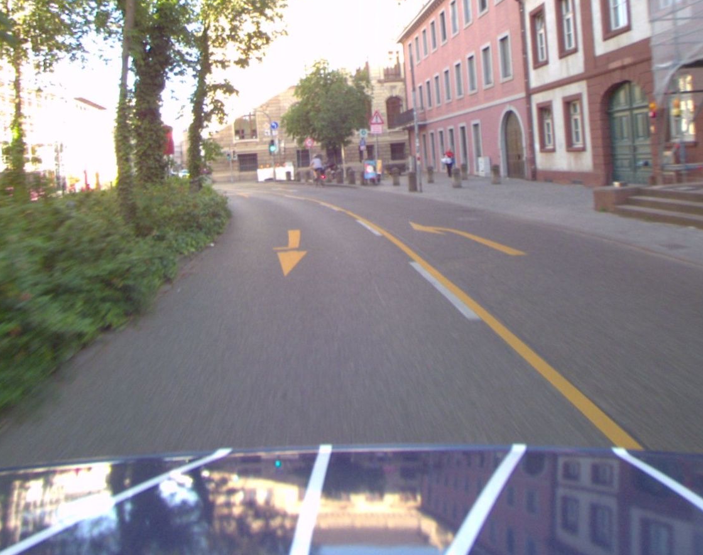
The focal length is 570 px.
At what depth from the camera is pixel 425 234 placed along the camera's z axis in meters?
12.0

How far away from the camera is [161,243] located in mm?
9330

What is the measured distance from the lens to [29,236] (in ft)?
19.7

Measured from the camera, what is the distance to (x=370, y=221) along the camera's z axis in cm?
1467

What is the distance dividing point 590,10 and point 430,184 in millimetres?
11668

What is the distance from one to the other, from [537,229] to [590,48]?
8.92 m

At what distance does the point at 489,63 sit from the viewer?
89.2 ft

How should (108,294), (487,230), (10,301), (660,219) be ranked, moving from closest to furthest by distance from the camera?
(10,301), (108,294), (660,219), (487,230)

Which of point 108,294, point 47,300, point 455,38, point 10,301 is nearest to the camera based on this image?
point 10,301

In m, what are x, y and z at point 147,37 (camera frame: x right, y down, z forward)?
(-4.91, -5.69, 12.68)

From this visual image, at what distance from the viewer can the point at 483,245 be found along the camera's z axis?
10.4 meters

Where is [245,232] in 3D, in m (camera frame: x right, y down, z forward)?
(-2.51, -1.09, 13.45)

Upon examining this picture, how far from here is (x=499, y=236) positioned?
452 inches

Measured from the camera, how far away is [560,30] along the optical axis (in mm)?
19336

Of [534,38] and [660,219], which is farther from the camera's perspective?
[534,38]

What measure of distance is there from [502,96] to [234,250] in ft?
63.5

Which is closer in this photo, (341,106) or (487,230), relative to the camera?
(487,230)

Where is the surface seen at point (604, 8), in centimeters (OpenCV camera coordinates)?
(764, -808, 1633)

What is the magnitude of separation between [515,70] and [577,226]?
568 inches

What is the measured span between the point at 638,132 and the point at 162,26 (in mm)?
13390

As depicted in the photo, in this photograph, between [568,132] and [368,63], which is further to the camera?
[368,63]

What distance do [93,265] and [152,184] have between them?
7854 mm

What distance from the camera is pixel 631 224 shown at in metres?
11.6
